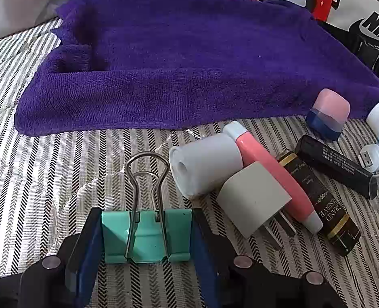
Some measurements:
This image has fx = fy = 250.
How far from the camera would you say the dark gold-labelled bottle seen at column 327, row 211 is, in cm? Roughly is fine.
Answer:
13 cm
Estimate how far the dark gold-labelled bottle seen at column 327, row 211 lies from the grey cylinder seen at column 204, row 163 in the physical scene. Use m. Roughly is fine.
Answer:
0.08 m
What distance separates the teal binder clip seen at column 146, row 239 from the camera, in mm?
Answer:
106 mm
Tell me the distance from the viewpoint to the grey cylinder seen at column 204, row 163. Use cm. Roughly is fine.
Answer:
12 cm
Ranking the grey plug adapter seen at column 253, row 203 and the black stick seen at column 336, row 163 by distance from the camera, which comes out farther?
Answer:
the black stick
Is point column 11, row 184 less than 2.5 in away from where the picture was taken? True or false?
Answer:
false
